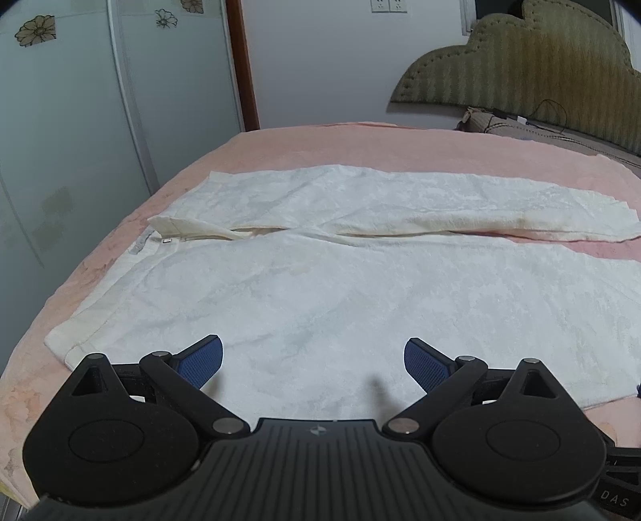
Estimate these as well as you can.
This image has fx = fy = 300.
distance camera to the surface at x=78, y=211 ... 24.0 inches
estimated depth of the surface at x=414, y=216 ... 10.8 inches
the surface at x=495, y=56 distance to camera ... 37.5 inches
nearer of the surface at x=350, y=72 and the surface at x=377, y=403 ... the surface at x=377, y=403
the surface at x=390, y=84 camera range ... 49.1 inches
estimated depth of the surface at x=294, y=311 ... 8.4 inches
